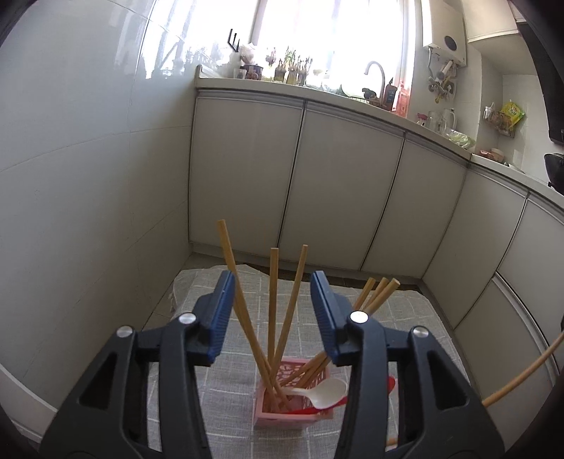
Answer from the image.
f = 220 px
**Question:** Is the point at (163,183) in front of the point at (330,75), as seen from the camera? Yes or no?
**Answer:** Yes.

**Question:** So how far away from us is the point at (236,220) in this picture? I need it in metres.
**Answer:** 0.816 m.

**Question:** What's the depth to the point at (129,295)? I need it in metres.
**Answer:** 0.469 m.

**Question:** What's the depth of the point at (303,216) in this frame? I need it in metres.
**Answer:** 0.802 m.

**Question:** How far apart are the point at (129,295) and the point at (391,134) in real space, point to point? I need it in metres.
**Answer:** 0.981 m.

